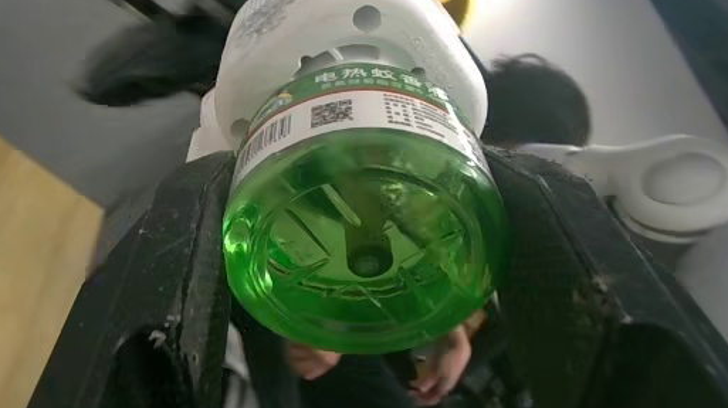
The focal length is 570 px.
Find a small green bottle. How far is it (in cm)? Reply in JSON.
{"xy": [366, 230], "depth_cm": 8.3}
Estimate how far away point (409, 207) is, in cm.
8.0
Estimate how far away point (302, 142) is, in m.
0.078
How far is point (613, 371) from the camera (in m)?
0.061
